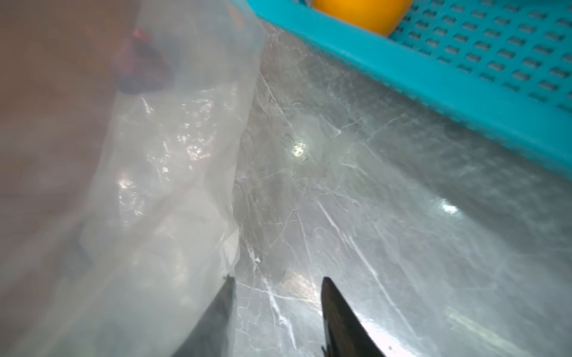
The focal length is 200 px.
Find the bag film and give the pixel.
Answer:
[149, 185]

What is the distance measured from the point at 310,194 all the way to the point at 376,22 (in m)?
0.135

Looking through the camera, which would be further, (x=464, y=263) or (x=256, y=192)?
(x=256, y=192)

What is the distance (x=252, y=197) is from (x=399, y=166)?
0.490 feet

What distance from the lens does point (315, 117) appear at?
0.204 meters

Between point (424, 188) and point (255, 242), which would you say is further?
point (255, 242)

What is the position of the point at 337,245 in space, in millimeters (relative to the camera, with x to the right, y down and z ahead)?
(54, 61, 185)

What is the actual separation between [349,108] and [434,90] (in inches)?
4.67

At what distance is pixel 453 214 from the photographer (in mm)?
150

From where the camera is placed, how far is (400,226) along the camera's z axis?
16.4 cm

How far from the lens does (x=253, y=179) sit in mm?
231

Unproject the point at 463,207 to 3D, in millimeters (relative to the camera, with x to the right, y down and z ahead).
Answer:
(136, 23, 148)

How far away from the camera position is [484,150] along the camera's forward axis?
14.5 cm

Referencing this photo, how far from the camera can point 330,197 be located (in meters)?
0.191

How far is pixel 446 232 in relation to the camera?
15.2cm

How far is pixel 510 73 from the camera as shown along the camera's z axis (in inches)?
5.49

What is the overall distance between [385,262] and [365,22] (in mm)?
170
